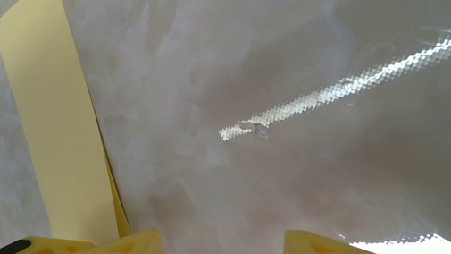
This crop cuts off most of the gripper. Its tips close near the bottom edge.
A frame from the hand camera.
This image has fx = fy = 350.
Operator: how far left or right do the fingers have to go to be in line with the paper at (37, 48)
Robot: Left: 11.9 centimeters
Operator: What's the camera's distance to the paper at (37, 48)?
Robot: 22.5 centimeters
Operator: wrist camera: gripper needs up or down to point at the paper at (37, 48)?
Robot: Up
